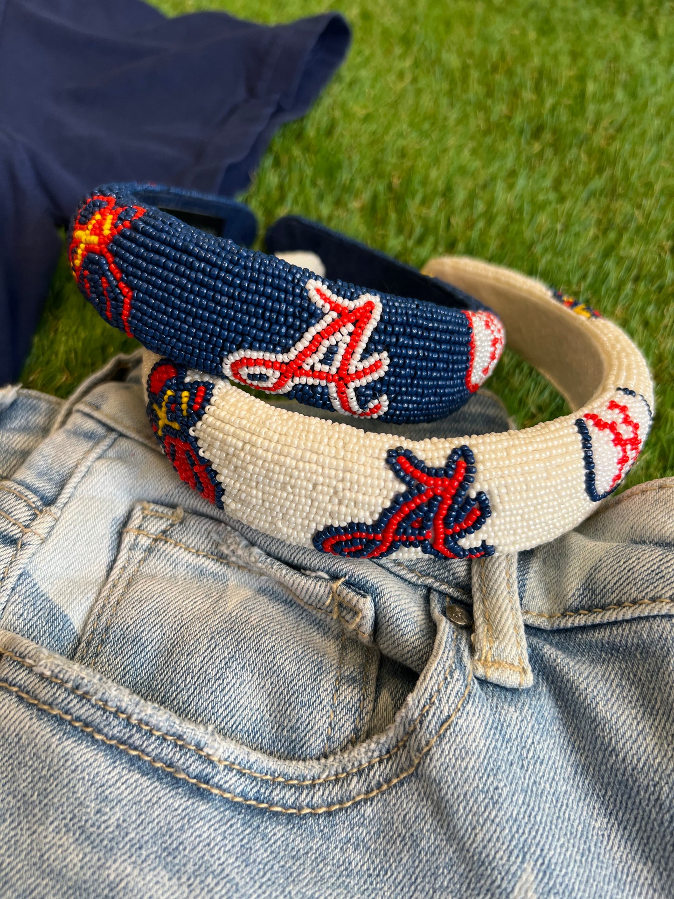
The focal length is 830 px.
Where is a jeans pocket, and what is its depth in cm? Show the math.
Pixel: (232, 638)
Edge pixels: (110, 574), (369, 711)
Apparent size = sqrt((369 - 110)**2 + (711 - 574)**2) = 293 px
True size ~ 8.1 cm
Distance = focal length * true size / apparent size = 830 * 8.1 / 293 = 22.9 cm
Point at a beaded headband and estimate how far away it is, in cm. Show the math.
Pixel: (422, 473)
Edge pixels: (182, 477), (649, 415)
Apparent size = sqrt((649 - 182)**2 + (477 - 415)**2) = 471 px
True size ~ 12.7 cm
Distance = focal length * true size / apparent size = 830 * 12.7 / 471 = 22.4 cm
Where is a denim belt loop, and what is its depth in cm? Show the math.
Pixel: (498, 623)
Edge pixels: (492, 558), (505, 686)
Apparent size = sqrt((505 - 492)**2 + (686 - 558)**2) = 129 px
True size ~ 3.5 cm
Distance = focal length * true size / apparent size = 830 * 3.5 / 129 = 22.5 cm
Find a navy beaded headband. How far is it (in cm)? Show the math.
Pixel: (281, 307)
Edge pixels: (69, 238), (489, 371)
Apparent size = sqrt((489 - 69)**2 + (371 - 238)**2) = 441 px
True size ~ 12.4 cm
Distance = focal length * true size / apparent size = 830 * 12.4 / 441 = 23.3 cm
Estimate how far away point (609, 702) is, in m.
0.22
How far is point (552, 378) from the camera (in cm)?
31.1
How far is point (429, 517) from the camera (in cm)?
22.0
